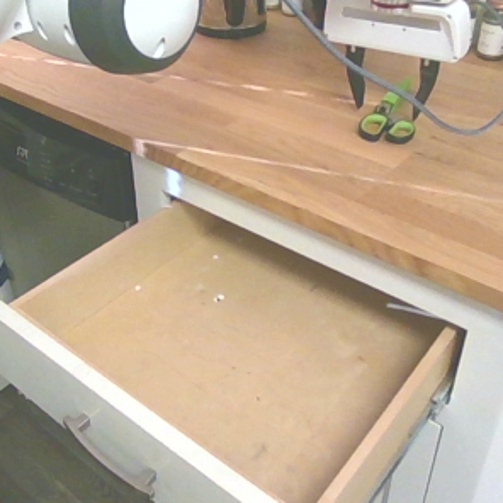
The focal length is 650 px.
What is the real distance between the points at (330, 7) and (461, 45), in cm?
18.8
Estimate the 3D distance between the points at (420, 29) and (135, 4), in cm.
52.4
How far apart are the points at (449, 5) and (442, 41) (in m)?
0.048
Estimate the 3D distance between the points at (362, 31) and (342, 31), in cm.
3.2
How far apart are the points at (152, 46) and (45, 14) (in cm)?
8.0
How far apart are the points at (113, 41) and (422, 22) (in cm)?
53.1
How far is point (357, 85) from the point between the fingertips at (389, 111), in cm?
6.0
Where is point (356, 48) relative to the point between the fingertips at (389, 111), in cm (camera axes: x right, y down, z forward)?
-5.5, -8.5, -2.7
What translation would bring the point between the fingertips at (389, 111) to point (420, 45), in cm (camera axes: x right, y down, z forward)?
1.5, -7.5, -9.7
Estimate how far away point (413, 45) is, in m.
0.852
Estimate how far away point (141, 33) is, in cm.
43.3
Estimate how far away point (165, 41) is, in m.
0.448
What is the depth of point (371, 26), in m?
0.878
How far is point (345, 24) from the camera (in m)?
0.901
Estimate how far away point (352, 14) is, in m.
0.890
